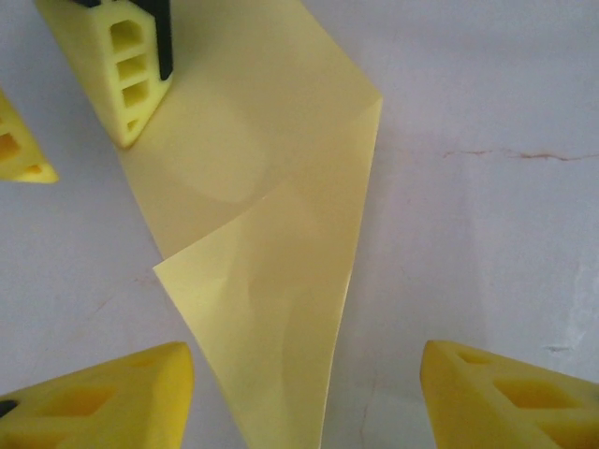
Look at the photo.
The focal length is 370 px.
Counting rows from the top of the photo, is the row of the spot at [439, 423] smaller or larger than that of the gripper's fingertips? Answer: Larger.
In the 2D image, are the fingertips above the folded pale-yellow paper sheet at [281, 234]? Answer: No.
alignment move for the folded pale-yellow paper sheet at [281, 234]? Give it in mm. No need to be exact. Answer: Left by 9 mm, then up by 11 mm.
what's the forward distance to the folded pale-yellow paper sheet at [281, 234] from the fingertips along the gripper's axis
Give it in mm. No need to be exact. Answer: About 49 mm.
